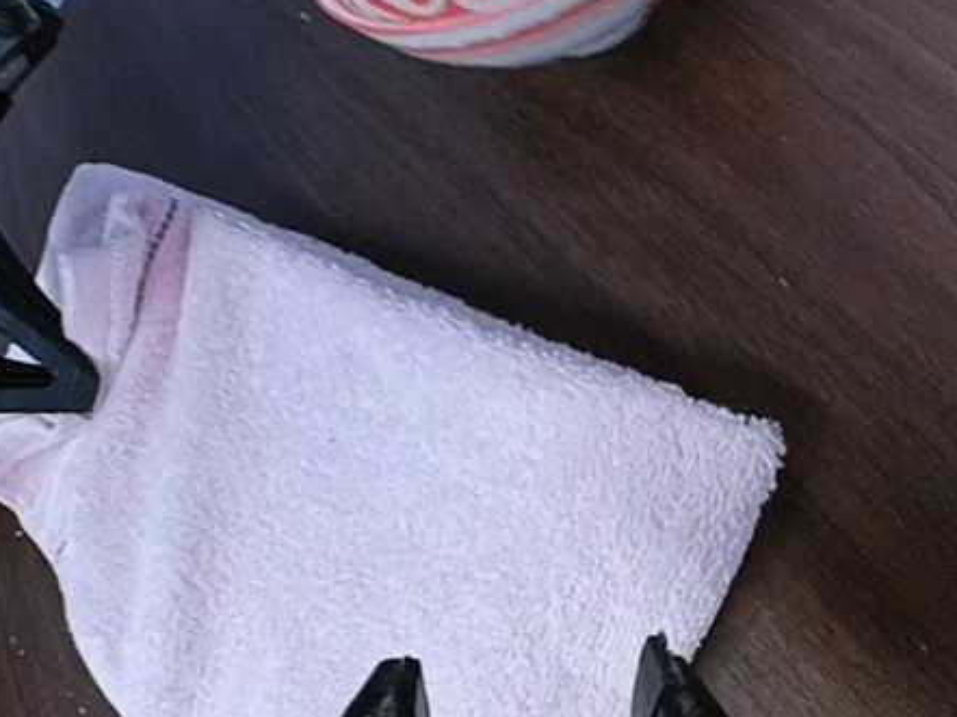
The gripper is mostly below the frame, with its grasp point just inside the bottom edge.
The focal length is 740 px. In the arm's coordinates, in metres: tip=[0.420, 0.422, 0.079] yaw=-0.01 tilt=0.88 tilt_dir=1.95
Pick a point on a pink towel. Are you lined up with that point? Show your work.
Pink towel: at (332, 471)
Going straight down, the gripper lands at: (631, 657)
Offset right in the picture ≈ -0.075 m
Offset up in the picture ≈ 0.043 m
Picture right, in the arm's axes = (cos(yaw), sin(yaw)) = (cos(-0.01), sin(-0.01)) = (1.000, -0.010)
Picture up, in the arm's axes = (-sin(yaw), cos(yaw)) = (0.010, 1.000)
Move = offset right × picture right + offset up × picture up = -0.075 × (1.000, -0.010) + 0.043 × (0.010, 1.000) = (-0.075, 0.044) m
Target = tip + move = (0.420, 0.422) + (-0.075, 0.044) = (0.345, 0.466) m
Distance to move = √((-0.075)² + 0.044²) = 0.087 m
Lined up (within 0.02 m)? 0.087 ≥ 0.02, so no
